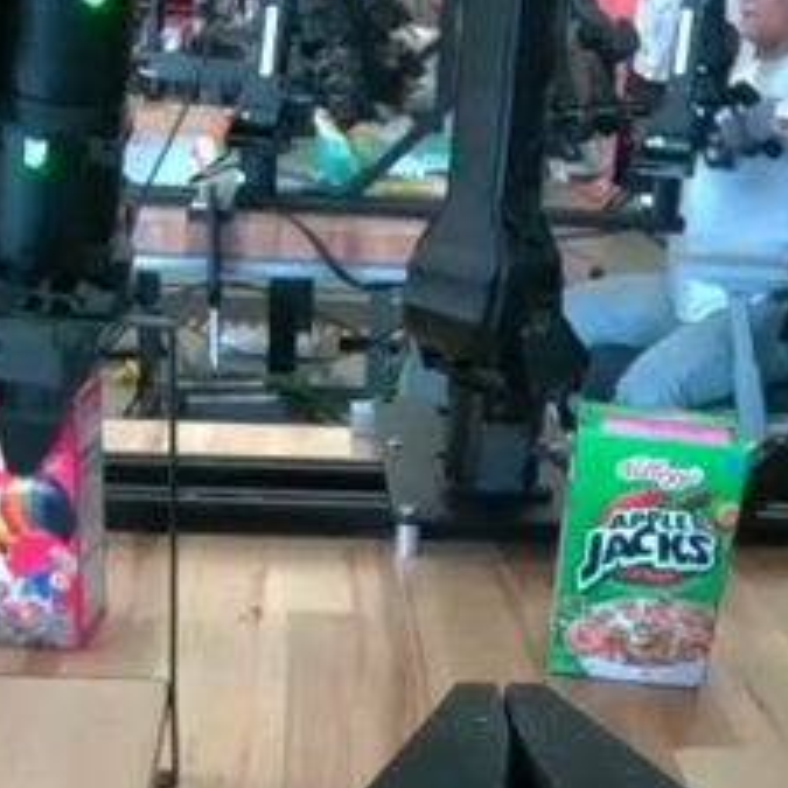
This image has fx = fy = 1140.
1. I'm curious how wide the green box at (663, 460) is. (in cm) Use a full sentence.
The estimated width of the green box at (663, 460) is 7.2 cm.
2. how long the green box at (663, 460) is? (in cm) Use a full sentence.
Lengthwise, the green box at (663, 460) comes in at around 12.7 cm.
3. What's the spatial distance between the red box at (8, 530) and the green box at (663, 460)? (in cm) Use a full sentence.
Going straight from the red box at (8, 530) to the green box at (663, 460) covers 28.6 cm.
